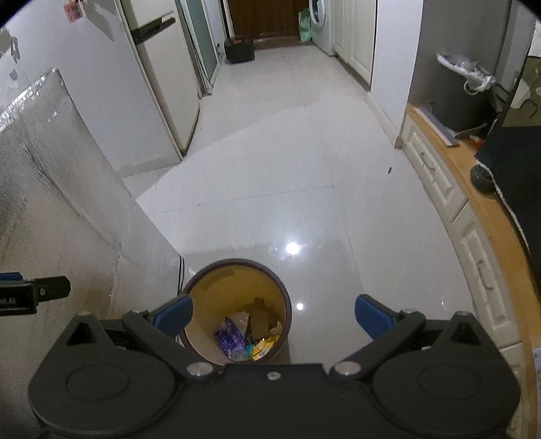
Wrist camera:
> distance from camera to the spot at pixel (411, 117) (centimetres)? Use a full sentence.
The spot at pixel (411, 117) appears at a camera distance of 86.9 centimetres.
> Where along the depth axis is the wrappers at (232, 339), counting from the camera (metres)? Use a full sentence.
The camera is separated from the wrappers at (232, 339) by 0.628 metres.
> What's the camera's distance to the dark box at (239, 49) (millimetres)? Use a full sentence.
From where the picture was taken, the dark box at (239, 49) is about 1772 millimetres away.
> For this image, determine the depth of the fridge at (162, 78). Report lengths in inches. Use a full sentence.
The estimated depth of the fridge at (162, 78) from the camera is 34.3 inches.
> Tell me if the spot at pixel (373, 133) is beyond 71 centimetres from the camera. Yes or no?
Yes
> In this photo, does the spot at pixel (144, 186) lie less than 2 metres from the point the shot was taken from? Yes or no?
Yes
